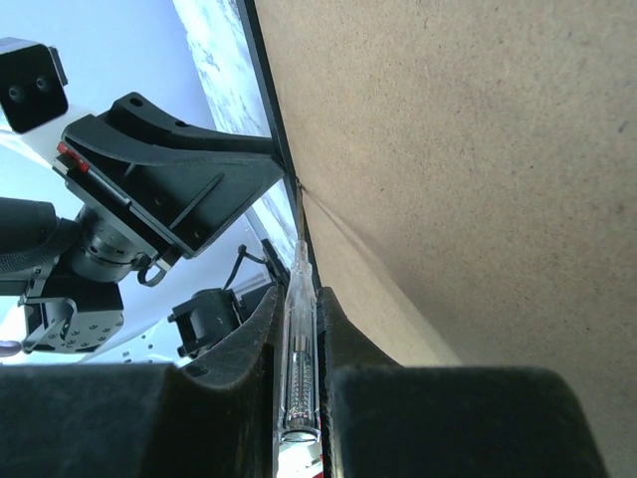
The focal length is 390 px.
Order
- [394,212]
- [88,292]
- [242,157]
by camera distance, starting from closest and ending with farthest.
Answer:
[394,212]
[242,157]
[88,292]

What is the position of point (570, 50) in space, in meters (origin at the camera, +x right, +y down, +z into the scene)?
(0.034, -0.026, 0.052)

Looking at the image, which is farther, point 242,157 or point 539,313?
point 242,157

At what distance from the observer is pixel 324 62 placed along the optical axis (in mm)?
125

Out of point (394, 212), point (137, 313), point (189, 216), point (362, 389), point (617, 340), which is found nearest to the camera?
point (362, 389)

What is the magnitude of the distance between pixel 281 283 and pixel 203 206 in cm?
30.7

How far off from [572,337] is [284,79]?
14.5cm

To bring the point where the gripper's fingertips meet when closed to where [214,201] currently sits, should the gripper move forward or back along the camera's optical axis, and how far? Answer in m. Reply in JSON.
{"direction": "forward", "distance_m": 0.079}

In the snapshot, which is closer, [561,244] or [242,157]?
[561,244]

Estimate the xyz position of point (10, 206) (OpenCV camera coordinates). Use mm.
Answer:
(-206, -23, 254)

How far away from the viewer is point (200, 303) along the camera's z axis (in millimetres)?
490

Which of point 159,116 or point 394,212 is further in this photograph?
point 159,116

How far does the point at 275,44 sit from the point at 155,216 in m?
0.12

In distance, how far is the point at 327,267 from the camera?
235 millimetres

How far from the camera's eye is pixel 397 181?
0.370 feet

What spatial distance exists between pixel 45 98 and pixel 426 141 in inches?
9.82

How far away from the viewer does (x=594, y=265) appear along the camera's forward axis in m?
0.06

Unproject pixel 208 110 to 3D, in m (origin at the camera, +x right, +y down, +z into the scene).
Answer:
(-0.180, -0.210, 0.618)

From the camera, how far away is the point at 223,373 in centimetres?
6.9

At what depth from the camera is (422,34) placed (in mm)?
78

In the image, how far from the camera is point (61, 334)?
321 millimetres

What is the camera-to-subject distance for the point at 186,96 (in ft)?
1.94

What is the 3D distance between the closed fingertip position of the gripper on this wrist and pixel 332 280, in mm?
89

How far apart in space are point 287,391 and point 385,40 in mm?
90

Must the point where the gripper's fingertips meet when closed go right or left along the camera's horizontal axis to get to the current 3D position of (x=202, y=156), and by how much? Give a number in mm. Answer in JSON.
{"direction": "left", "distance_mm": 59}

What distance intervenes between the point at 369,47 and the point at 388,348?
137mm

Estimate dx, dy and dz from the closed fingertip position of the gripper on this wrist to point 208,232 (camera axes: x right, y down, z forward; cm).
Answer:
(-6.3, -2.5, 8.7)
